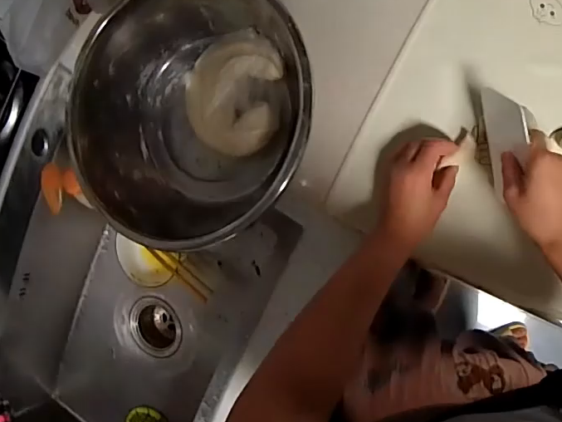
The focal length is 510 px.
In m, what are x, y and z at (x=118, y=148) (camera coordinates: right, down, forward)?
(-0.209, -0.069, 0.619)

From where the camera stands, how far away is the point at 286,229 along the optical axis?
62.0 cm

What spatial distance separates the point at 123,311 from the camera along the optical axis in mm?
905

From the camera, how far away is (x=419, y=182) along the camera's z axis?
50.4 cm

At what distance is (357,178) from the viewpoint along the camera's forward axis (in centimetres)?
58.2

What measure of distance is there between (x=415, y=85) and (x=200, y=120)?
255mm

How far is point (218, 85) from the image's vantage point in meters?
0.57

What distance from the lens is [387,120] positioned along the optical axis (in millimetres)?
577

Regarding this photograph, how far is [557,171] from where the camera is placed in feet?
1.32

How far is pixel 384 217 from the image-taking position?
1.711 feet

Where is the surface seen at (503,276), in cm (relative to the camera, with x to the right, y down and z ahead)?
(24.9, 8.0, 54.6)

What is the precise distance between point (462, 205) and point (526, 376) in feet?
0.69

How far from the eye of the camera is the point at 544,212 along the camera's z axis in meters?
0.41

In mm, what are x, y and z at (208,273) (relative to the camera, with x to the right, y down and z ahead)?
(-125, 104, 854)
